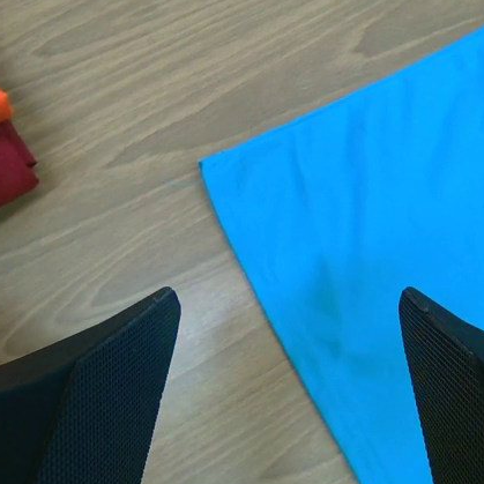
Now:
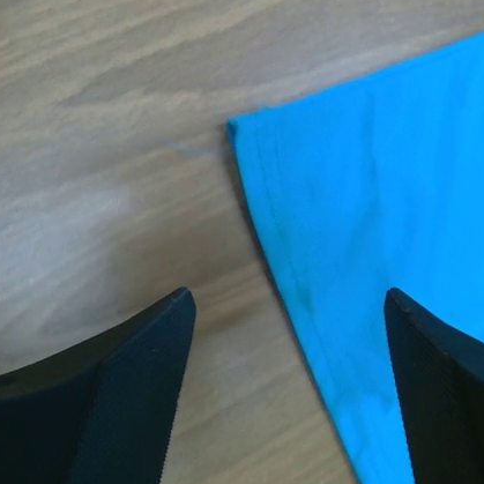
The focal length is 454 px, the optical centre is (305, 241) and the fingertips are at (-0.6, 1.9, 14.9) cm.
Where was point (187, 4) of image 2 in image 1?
[173, 102]
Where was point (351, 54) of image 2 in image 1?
[280, 113]
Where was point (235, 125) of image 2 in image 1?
[201, 163]
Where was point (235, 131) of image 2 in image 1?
[202, 166]
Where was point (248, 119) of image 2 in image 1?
[211, 159]
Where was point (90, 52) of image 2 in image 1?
[119, 137]
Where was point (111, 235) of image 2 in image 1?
[134, 239]
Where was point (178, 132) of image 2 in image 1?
[171, 174]
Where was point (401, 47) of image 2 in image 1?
[314, 103]
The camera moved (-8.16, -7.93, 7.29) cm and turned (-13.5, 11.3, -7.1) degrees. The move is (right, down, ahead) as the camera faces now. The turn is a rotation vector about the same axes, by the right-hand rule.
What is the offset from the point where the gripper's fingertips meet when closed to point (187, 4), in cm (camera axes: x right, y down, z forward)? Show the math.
Match in image 1: (173, 102)
Lens distortion: small
With the camera's turn undone = (173, 102) rotated by (13.5, -11.3, 7.1) degrees = (75, -71)
Disparity in x = 75 − 187 = -112 px
Pixels from centre = 75 − 305 = -230 px
Depth = (focal length × move right − pixels from centre × move ahead) / disparity = (454 × (-8.16) − (-230) × 7.29) / (-112) = (-3704.64 − (-1676.7)) / (-112) = -2027.94 / (-112) = 18.1 cm
Right of the camera = (x − centre x) × depth / focal length = (187 − 305) × 18.1 / 454 = -4.7 cm
Down from the camera = (y − centre y) × depth / focal length = (4 − 241) × 18.1 / 454 = -9.4 cm
Offset = (right, down, depth) − fingertips = (-4.7, -9.4, 18.1) − (-0.6, 1.9, 14.9) = (-4.1, -11.3, 3.2) cm
Between the fingers? no
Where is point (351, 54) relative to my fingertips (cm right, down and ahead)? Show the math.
Match in image 1: (280, 113)
Lens distortion: small
With the camera's turn undone = (280, 113) rotated by (13.5, -11.3, 7.1) degrees = (206, -28)
Disparity in x = 206 − 351 = -145 px
Pixels from centre = 206 − 305 = -99 px
Depth = (focal length × move right − pixels from centre × move ahead) / disparity = (454 × (-8.16) − (-99) × 7.29) / (-145) = (-3704.64 − (-721.71)) / (-145) = -2982.93 / (-145) = 20.6 cm
Right of the camera = (x − centre x) × depth / focal length = (351 − 305) × 20.6 / 454 = 2.1 cm
Down from the camera = (y − centre y) × depth / focal length = (54 − 241) × 20.6 / 454 = -8.5 cm
Offset = (right, down, depth) − fingertips = (2.1, -8.5, 20.6) − (-0.6, 1.9, 14.9) = (2.7, -10.4, 5.7) cm
Between the fingers? no
